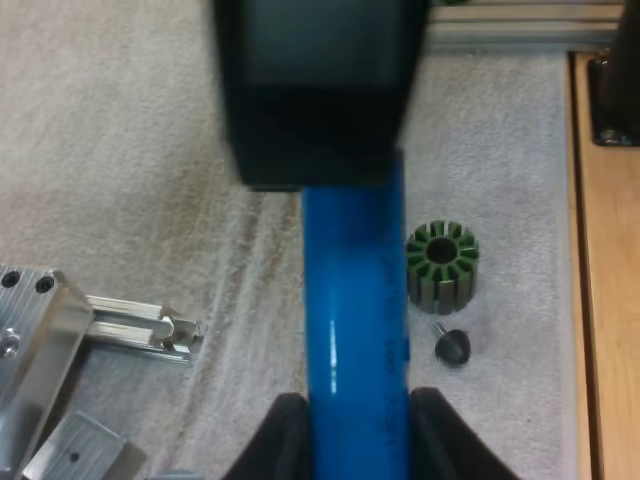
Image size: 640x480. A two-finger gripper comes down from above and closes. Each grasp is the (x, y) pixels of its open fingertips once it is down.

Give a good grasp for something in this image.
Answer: [[416, 348], [489, 357]]

